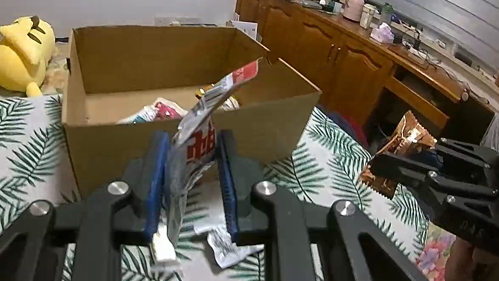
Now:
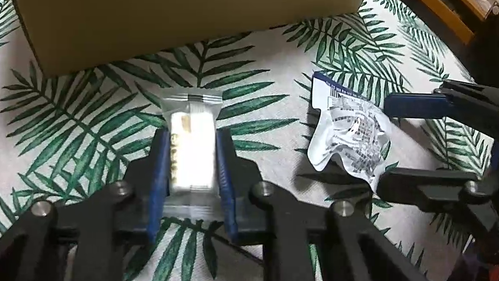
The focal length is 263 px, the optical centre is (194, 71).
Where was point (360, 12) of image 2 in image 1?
[293, 155]
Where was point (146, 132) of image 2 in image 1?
hidden
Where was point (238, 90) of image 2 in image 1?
[186, 219]
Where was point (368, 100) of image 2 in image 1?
hidden
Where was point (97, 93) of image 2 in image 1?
hidden
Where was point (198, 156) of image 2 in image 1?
[159, 249]
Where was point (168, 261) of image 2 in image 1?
out of view
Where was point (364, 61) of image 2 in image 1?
hidden
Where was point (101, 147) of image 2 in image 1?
hidden
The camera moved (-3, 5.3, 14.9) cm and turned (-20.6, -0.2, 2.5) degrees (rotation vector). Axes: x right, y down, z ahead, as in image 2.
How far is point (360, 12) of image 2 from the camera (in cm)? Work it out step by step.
Match in image 1: (293, 155)
Lens distortion: too large to triangulate
Depth by eye ≈ 25.3 cm
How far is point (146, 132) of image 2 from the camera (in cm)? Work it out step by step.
Match in image 1: hidden, so can't triangulate
Depth by eye ≈ 13.4 cm
